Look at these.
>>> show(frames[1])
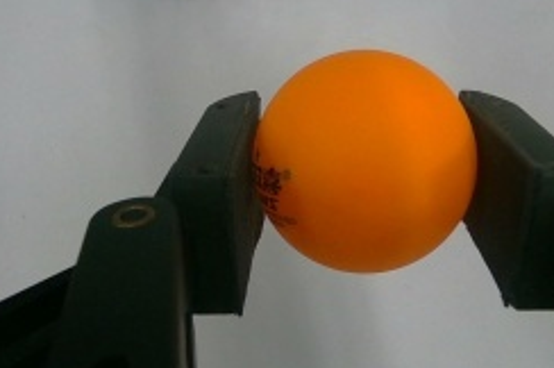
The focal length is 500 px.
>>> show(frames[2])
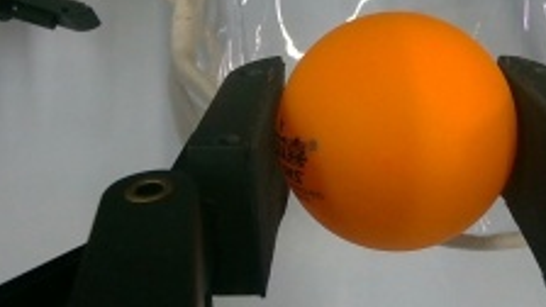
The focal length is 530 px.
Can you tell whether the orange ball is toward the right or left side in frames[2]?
right

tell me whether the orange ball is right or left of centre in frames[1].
right

